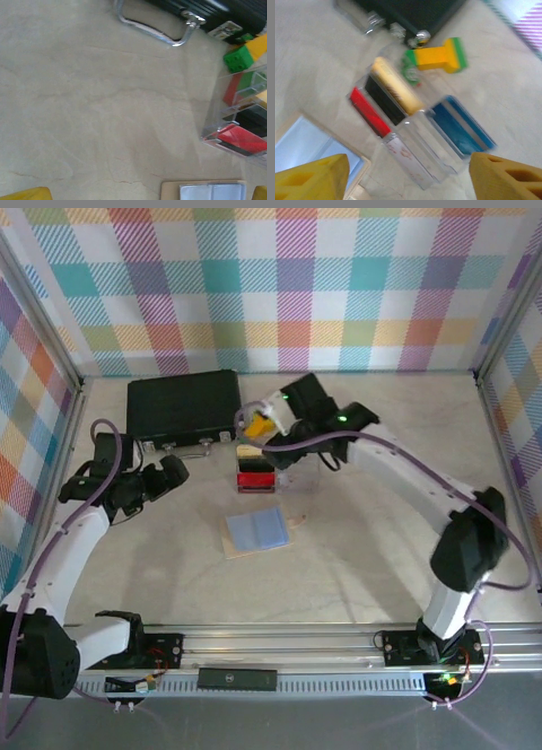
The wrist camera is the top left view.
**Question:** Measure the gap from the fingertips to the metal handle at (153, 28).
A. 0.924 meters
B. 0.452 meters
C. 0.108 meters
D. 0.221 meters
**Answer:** D.

